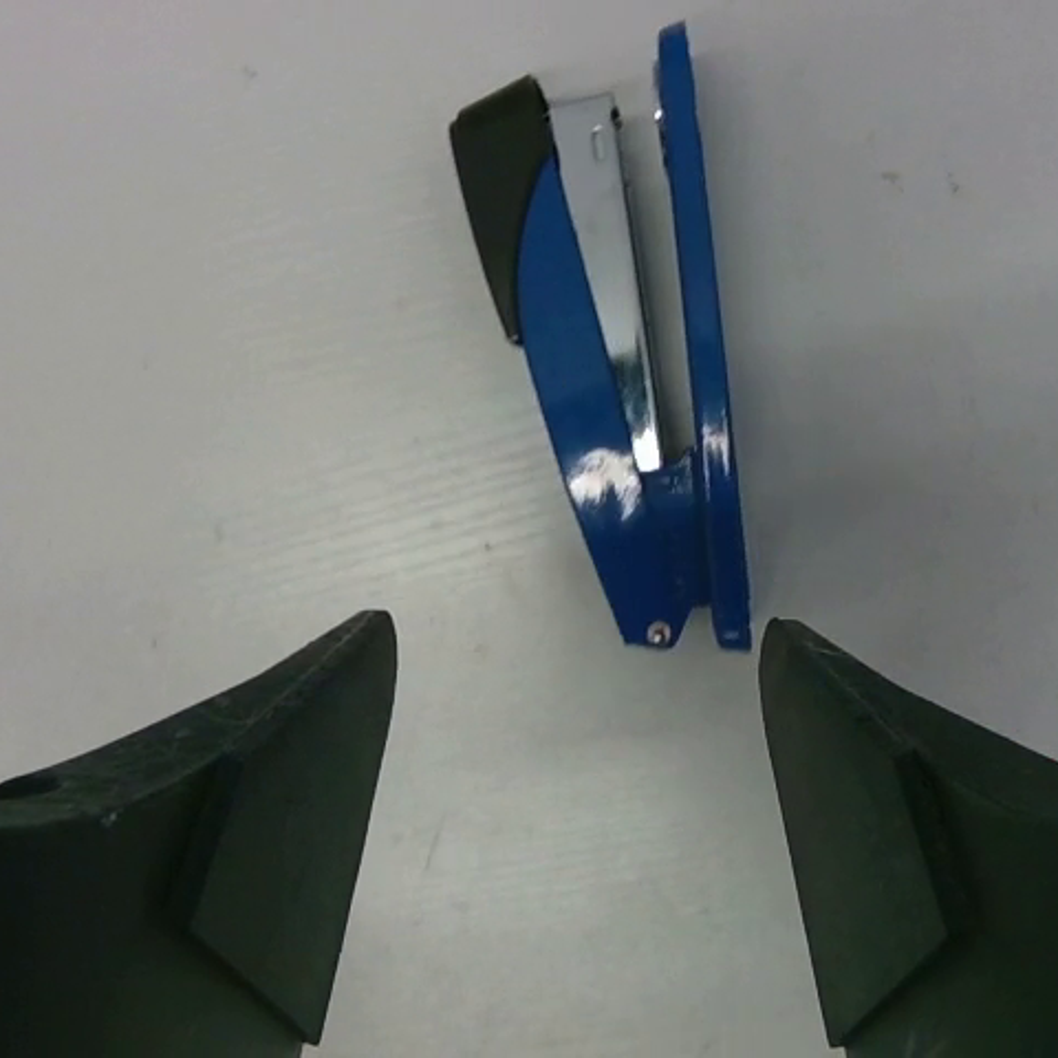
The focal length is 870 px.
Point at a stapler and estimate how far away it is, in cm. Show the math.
Position in the image: (536, 155)
Edges: (571, 99), (634, 642)
Size in the image = √((634 − 571)² + (642 − 99)²) = 547 px
Physical size ≈ 13.5 cm
Distance from the camera = focal length × physical size / size in the image = 870 × 13.5 / 547 = 21.5 cm
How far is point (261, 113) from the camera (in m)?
0.24
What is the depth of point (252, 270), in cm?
24.6
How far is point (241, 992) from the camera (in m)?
0.09
